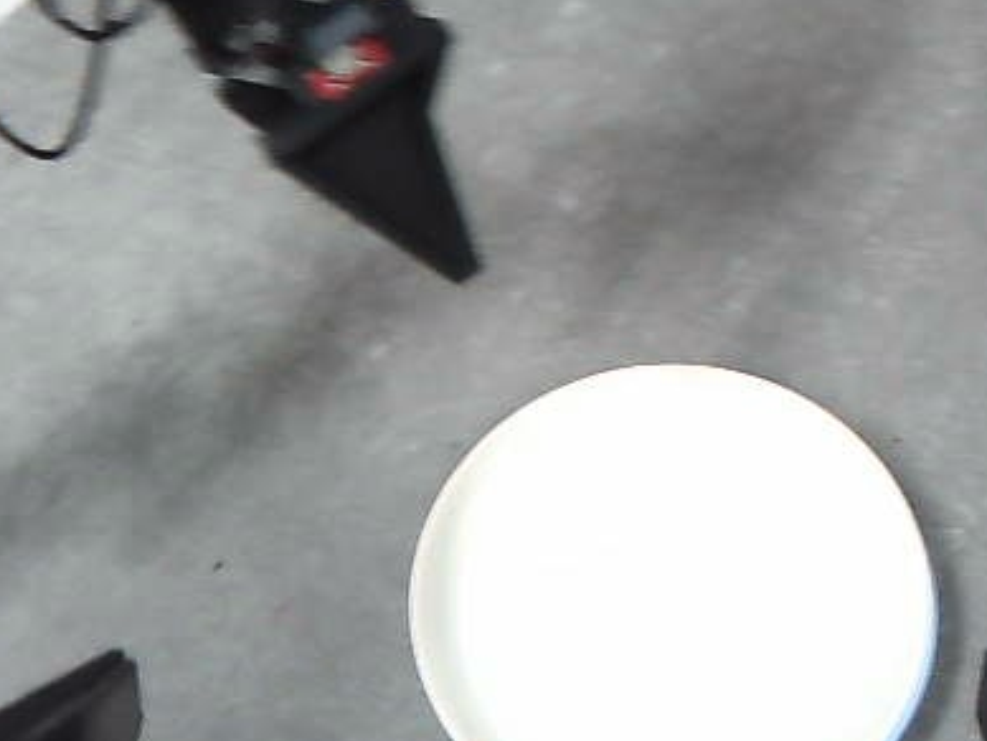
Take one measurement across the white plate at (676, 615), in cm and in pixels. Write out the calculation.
Actual size ≈ 20.9 cm
Edges: (412, 610), (934, 610)
Apparent size = 934 − 412 = 522 px
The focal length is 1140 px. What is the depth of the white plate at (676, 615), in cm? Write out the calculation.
Distance from the camera = focal length × actual size / apparent size = 1140 × 20.9 / 522 = 45.6 cm
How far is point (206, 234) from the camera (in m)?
0.673
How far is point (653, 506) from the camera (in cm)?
49.8
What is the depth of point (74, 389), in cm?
61.4
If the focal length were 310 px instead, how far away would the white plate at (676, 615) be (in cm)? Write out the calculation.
Distance from the camera = focal length × actual size / apparent size = 310 × 20.9 / 522 = 12.4 cm
